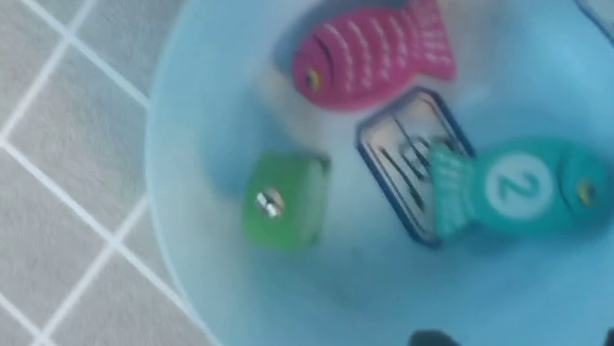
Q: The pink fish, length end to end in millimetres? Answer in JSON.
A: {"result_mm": 41}
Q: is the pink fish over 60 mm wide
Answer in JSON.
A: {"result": false}
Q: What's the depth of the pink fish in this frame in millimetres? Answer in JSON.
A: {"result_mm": 194}
